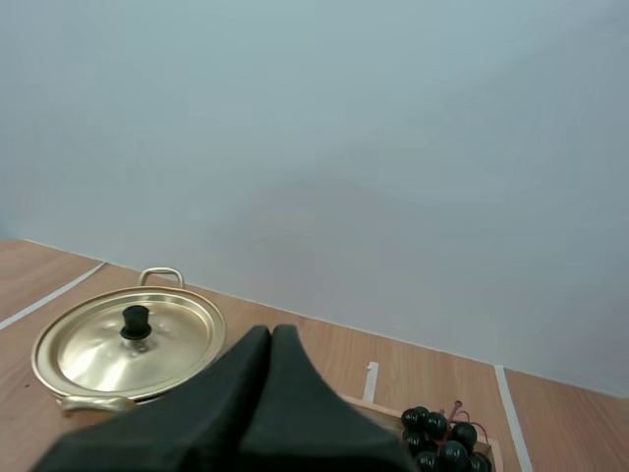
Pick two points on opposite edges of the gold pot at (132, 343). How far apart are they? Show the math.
True size ~ 16.6 cm
Opposite edges: (46, 386), (211, 303)
Size in pixels = sqrt((211 - 46)**2 + (386 - 303)**2) = 185 px
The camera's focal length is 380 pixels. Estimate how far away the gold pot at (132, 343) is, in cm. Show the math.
Depth = focal length * true size / size in pixels = 380 * 16.6 / 185 = 34.1 cm
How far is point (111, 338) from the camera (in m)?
0.36
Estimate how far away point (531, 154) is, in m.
0.41
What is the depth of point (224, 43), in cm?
44.0
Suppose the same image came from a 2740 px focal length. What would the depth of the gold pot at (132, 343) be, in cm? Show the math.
Depth = focal length * true size / size in pixels = 2740 * 16.6 / 185 = 245.9 cm
